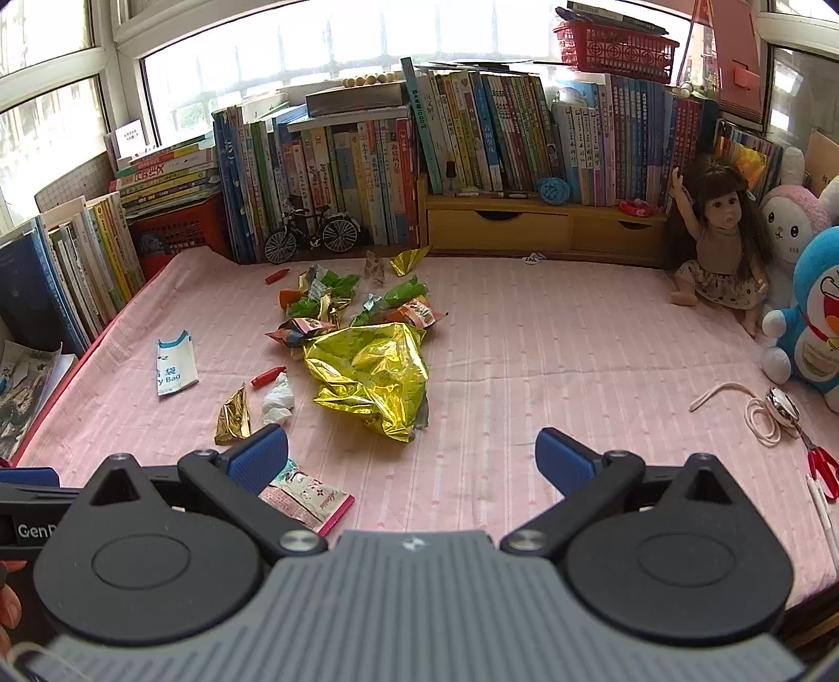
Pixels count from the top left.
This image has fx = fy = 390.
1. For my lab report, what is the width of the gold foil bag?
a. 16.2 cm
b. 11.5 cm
b
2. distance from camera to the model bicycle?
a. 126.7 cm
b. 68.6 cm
b
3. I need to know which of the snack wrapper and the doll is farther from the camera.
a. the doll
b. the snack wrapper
a
